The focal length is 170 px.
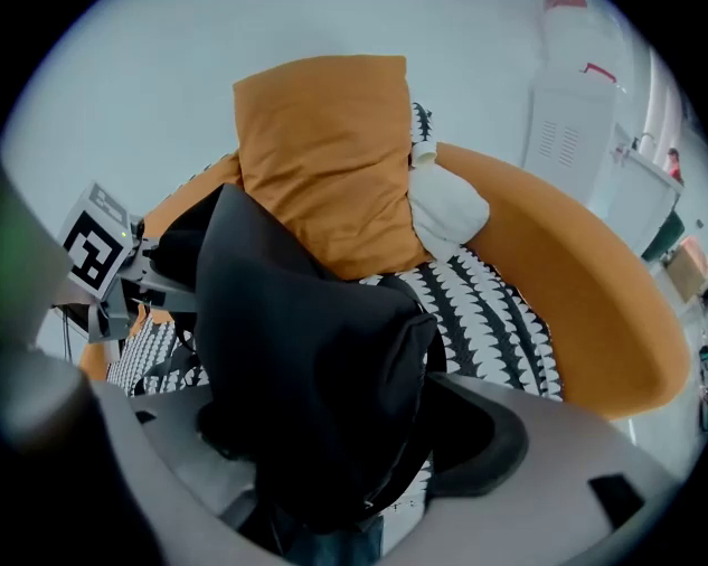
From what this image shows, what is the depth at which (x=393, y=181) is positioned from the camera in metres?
0.258

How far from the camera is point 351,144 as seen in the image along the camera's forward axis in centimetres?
22.7

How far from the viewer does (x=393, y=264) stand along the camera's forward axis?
0.275 m

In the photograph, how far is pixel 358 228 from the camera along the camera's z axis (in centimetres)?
26.3

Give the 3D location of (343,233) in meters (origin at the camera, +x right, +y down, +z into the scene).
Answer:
(-0.016, -0.080, 0.263)

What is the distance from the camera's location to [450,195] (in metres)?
0.238

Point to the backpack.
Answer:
[299, 320]

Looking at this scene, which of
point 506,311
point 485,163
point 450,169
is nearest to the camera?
point 506,311

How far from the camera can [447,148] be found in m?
0.298

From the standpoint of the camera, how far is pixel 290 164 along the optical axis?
231mm

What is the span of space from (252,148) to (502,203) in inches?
16.67

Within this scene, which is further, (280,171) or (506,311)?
(280,171)

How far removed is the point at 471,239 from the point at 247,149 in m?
0.448

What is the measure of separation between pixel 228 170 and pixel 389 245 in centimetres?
39.4

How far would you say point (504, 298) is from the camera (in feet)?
0.613

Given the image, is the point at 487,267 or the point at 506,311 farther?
the point at 487,267

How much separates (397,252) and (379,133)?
206 mm

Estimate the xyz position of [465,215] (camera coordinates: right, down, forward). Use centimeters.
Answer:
(18.0, -11.0, 23.2)
